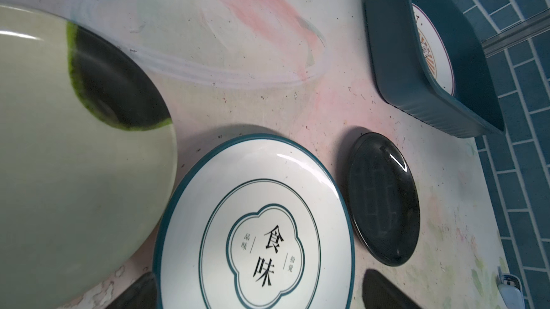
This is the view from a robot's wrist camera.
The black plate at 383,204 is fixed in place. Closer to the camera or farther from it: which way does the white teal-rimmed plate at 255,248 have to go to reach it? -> farther
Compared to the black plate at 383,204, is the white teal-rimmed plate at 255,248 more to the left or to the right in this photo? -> left
